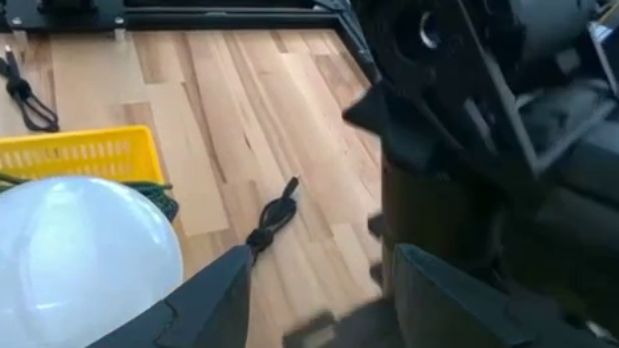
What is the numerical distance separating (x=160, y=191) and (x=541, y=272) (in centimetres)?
23.9

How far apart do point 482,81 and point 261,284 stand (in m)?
0.273

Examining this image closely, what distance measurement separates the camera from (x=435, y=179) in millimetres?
174

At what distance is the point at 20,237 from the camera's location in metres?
0.167

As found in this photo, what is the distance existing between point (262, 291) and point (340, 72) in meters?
0.347

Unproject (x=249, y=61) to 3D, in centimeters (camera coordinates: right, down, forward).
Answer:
(-7.9, -14.5, 56.2)

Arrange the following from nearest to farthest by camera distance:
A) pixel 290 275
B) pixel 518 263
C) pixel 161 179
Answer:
1. pixel 518 263
2. pixel 161 179
3. pixel 290 275

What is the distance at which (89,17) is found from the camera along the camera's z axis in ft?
1.642

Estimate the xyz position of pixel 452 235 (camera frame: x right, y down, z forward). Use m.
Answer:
(0.060, 0.026, 0.186)

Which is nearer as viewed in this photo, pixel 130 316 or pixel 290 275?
pixel 130 316

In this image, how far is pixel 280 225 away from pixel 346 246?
2.62 inches

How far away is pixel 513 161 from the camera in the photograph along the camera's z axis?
0.481 ft

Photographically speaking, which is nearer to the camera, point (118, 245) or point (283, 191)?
point (118, 245)

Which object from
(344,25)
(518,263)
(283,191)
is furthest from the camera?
(344,25)

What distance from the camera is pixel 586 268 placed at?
0.480 ft

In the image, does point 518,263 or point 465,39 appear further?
point 518,263

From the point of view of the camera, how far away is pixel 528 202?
155 millimetres

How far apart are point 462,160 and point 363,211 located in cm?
28.9

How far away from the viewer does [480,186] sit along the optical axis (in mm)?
172

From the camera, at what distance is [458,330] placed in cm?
7.5

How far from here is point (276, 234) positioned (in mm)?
403

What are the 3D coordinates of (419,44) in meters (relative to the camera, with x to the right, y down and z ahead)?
(0.038, -0.045, 0.154)
